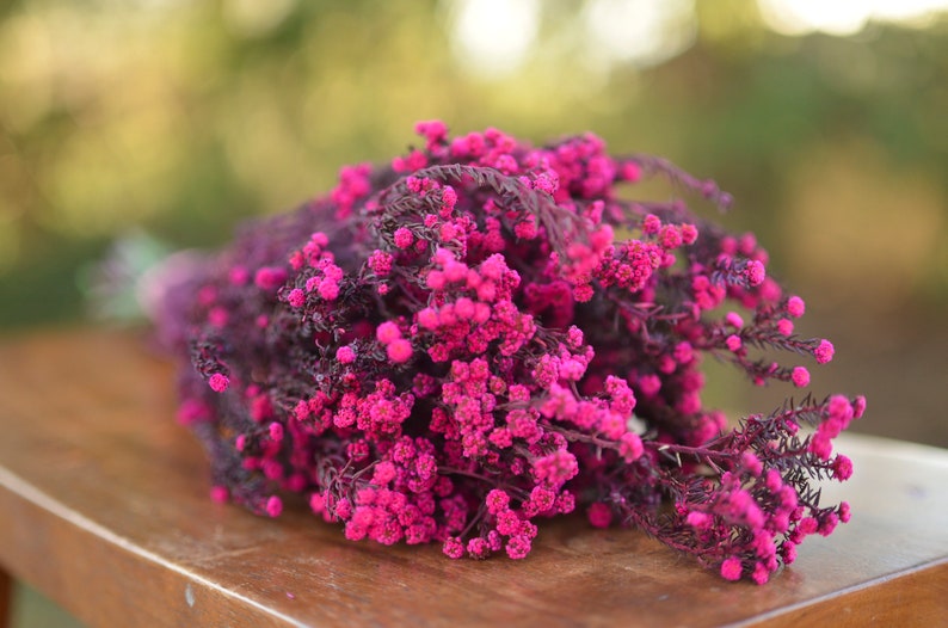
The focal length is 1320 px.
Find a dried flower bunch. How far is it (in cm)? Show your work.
Location: (508, 361)
Edges: (164, 313), (861, 408)
Apparent span = sqrt((861 - 164)^2 + (408 - 313)^2) = 703 px
True span: about 30.0 cm
Depth = focal length * true span / apparent span = 1320 * 30.0 / 703 = 56.3 cm
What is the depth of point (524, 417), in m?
0.510
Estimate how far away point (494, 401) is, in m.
0.523
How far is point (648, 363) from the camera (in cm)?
60.6
